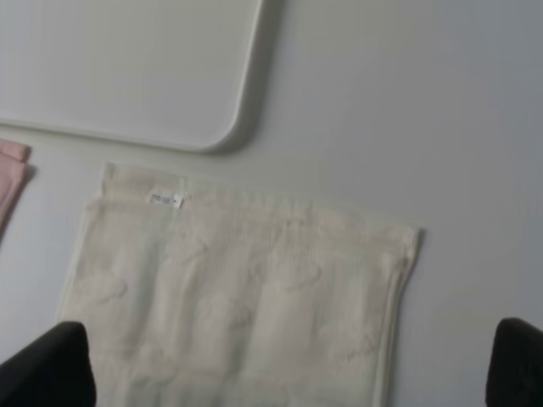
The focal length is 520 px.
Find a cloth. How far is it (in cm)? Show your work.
Location: (215, 296)
Endpoints: (69, 276), (392, 344)
Span in pixels = √((392 − 69)² + (344 − 276)²) = 330 px
Real span ≈ 25.0 cm
Distance from the camera = focal length × real span / span in pixels = 520 × 25.0 / 330 = 39.4 cm
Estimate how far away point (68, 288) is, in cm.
40.6
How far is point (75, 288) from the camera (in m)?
0.405
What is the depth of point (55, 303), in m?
0.405
